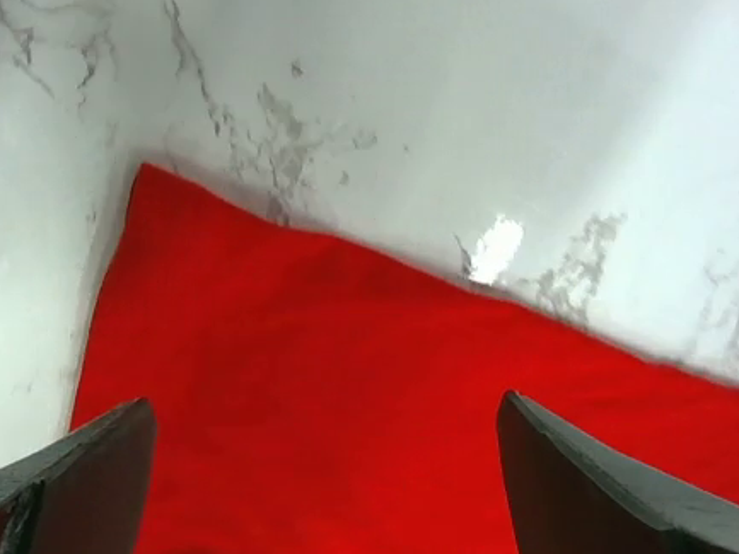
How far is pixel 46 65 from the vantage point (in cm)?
14.9

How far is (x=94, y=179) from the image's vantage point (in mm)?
163

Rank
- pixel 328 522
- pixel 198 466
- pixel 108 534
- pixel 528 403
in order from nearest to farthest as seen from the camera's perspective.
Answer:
pixel 108 534, pixel 528 403, pixel 198 466, pixel 328 522

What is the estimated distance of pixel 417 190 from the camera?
19.2cm

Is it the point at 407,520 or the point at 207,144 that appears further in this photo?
the point at 407,520

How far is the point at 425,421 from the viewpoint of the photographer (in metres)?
0.229

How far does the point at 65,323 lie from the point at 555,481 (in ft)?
0.433

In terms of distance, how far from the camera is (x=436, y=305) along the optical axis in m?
0.211

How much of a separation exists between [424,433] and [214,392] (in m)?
0.077

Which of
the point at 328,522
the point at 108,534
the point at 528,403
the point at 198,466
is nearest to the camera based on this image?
the point at 108,534

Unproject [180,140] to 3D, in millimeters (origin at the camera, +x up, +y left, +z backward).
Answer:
(34, 47, -165)

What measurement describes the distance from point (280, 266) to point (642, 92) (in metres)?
0.115

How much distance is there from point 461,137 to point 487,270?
44 millimetres

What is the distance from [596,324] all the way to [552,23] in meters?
0.103

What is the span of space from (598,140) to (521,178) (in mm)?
25

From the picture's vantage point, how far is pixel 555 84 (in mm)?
191

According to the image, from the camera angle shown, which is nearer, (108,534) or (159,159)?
(108,534)

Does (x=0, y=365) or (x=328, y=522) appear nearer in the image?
(x=0, y=365)

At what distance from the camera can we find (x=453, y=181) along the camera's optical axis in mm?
194

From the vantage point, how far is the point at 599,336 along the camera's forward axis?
23.9 centimetres

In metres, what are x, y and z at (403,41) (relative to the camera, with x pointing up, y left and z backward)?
(0.059, -0.008, -0.172)

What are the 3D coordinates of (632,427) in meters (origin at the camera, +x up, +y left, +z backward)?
(-0.058, -0.100, -0.257)

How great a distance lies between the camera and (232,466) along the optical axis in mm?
211
